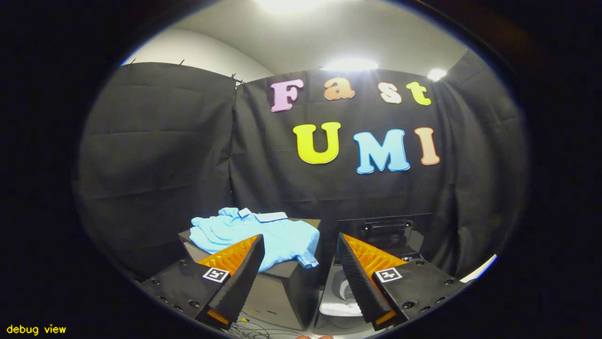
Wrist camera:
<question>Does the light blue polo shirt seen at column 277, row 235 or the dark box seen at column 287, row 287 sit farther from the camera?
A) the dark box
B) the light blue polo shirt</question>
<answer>B</answer>
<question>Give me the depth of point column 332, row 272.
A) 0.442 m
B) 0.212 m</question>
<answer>A</answer>
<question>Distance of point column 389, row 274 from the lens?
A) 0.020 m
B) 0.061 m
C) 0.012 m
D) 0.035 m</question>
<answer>B</answer>
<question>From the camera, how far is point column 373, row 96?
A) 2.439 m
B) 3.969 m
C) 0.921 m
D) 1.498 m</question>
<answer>C</answer>
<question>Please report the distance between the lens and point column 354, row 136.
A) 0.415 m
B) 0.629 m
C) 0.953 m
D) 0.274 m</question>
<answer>C</answer>
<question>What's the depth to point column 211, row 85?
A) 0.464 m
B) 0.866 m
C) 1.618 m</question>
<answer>B</answer>
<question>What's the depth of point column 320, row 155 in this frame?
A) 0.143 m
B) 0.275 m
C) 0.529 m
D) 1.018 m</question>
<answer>D</answer>
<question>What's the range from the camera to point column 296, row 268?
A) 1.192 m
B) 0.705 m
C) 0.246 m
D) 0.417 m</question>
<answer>C</answer>
